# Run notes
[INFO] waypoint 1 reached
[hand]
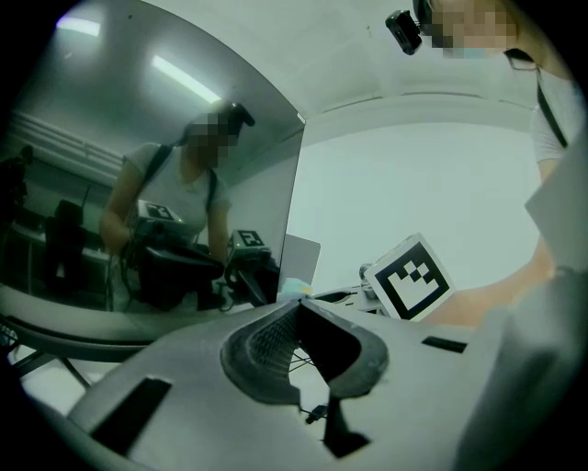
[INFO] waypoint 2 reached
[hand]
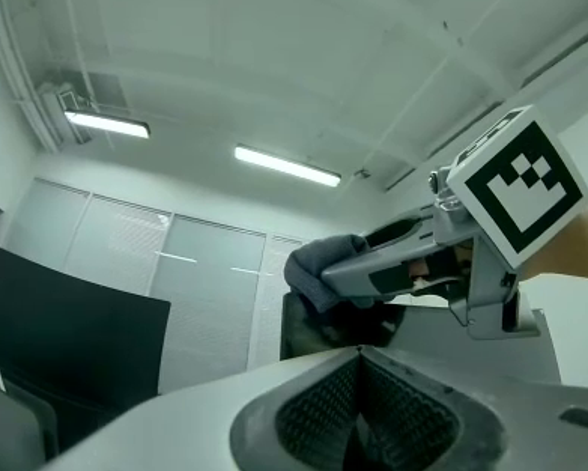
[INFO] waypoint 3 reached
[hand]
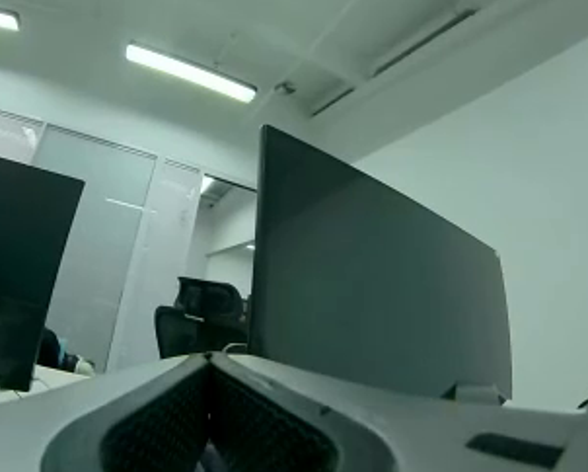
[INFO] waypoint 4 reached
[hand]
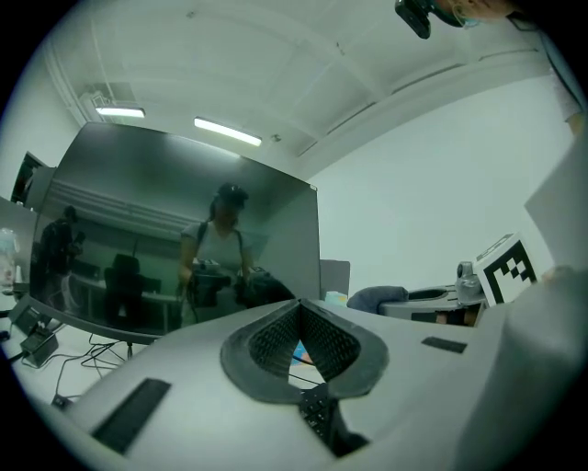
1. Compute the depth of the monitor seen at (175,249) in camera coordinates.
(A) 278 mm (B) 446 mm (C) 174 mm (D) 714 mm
C
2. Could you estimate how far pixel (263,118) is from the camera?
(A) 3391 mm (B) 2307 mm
B
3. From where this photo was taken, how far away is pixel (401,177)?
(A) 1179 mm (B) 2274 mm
A
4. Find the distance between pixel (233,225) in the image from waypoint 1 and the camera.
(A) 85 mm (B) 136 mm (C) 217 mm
B
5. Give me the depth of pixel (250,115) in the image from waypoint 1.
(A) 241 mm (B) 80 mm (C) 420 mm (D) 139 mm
D
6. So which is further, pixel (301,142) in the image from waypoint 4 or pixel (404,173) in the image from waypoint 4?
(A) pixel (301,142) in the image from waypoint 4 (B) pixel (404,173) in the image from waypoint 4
A
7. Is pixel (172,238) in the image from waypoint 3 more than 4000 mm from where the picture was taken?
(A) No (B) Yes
A
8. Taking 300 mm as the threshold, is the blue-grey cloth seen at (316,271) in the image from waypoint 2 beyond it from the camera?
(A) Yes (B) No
B
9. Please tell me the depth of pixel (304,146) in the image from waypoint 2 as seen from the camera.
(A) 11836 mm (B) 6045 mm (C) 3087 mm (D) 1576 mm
C
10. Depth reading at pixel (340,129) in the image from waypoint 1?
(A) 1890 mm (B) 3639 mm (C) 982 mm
A
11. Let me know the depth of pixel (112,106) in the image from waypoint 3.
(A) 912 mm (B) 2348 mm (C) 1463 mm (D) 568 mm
B
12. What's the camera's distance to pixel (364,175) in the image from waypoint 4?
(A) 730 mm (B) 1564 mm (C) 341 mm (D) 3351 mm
B
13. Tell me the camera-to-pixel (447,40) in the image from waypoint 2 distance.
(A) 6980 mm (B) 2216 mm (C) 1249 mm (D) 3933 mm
C
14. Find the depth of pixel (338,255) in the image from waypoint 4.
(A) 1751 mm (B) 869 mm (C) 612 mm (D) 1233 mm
A
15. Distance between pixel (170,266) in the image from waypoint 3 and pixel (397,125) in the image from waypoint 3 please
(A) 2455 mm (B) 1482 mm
A
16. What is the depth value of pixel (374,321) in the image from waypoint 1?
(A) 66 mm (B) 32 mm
A
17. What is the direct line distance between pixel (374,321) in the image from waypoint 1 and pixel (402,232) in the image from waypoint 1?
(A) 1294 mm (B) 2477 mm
A
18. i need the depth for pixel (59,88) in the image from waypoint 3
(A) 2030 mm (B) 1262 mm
A
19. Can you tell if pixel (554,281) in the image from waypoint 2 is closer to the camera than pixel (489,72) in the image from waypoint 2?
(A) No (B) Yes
B
